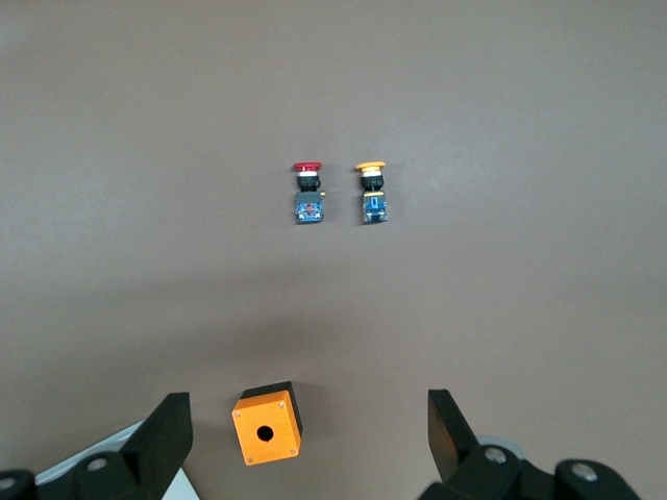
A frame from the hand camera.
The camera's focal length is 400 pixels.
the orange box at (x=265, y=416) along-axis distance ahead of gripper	33.3cm
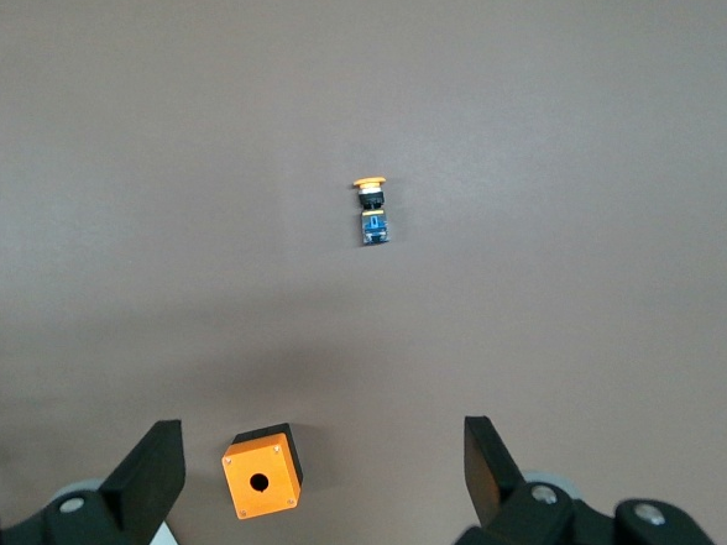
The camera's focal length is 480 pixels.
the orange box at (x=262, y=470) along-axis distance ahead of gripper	36.1cm
